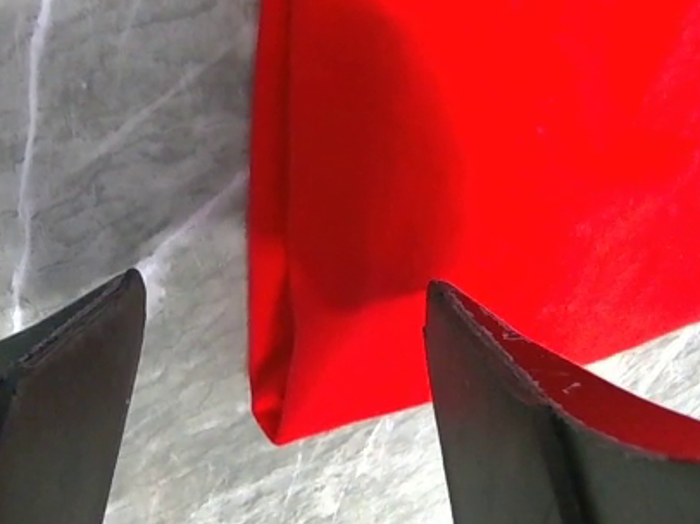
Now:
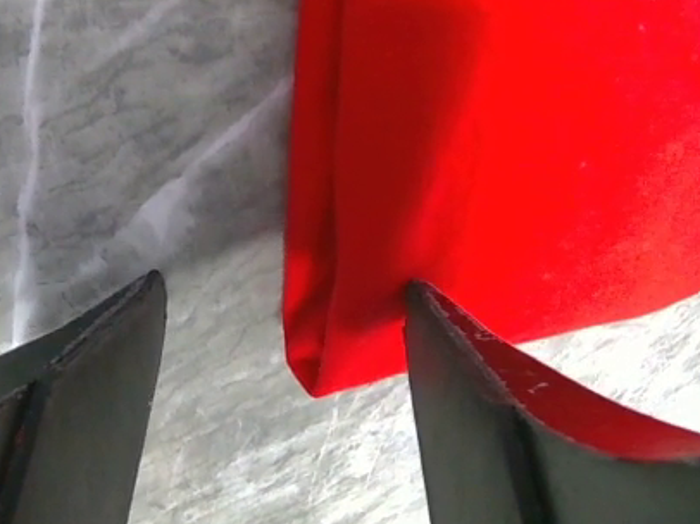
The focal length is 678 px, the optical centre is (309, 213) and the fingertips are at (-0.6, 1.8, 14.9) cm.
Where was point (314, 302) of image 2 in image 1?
[275, 360]
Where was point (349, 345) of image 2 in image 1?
[310, 395]
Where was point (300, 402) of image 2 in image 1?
[266, 448]
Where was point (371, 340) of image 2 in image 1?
[331, 390]
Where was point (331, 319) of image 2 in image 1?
[288, 374]
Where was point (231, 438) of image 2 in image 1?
[203, 481]
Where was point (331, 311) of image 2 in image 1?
[288, 367]
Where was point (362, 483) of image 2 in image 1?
[329, 523]
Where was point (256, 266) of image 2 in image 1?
[221, 328]
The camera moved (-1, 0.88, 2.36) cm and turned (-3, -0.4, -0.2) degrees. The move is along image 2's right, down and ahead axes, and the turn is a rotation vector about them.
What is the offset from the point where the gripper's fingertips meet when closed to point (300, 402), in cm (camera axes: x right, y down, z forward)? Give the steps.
Same point in image 1: (266, 448)
Lens distortion: small
With the camera's turn undone = (266, 448) rotated by (3, 0.4, 0.2) degrees = (271, 409)
Shift in x = 271 - 300 = -29 px
Pixels from centre = 271 - 309 = -38 px
Depth = (focal length · move right - pixels from centre · move ahead) / shift = (678 · (-1) - (-38) · 2.36) / (-29) = (-678 - (-89.68)) / (-29) = -588.32 / (-29) = 20.3 cm
Right of the camera = (x - centre x) · depth / focal length = (300 - 309) · 20.3 / 678 = -0.3 cm
Down from the camera = (y - centre y) · depth / focal length = (402 - 213) · 20.3 / 678 = 5.7 cm
Offset = (right, down, depth) - fingertips = (-0.3, 5.7, 20.3) - (-0.6, 1.8, 14.9) = (0.3, 3.9, 5.4) cm
Would the fingertips close on that exact spot? no
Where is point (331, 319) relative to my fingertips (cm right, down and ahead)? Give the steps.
Same point in image 1: (288, 374)
Lens distortion: small
With the camera's turn undone = (288, 374) rotated by (3, 0.4, 0.2) degrees = (292, 337)
Shift in x = 292 - 331 = -39 px
Pixels from centre = 292 - 309 = -17 px
Depth = (focal length · move right - pixels from centre · move ahead) / shift = (678 · (-1) - (-17) · 2.36) / (-39) = (-678 - (-40.12)) / (-39) = -637.88 / (-39) = 16.4 cm
Right of the camera = (x - centre x) · depth / focal length = (331 - 309) · 16.4 / 678 = 0.5 cm
Down from the camera = (y - centre y) · depth / focal length = (319 - 213) · 16.4 / 678 = 2.6 cm
Offset = (right, down, depth) - fingertips = (0.5, 2.6, 16.4) - (-0.6, 1.8, 14.9) = (1.1, 0.8, 1.5) cm
Would the fingertips close on that exact spot? maybe
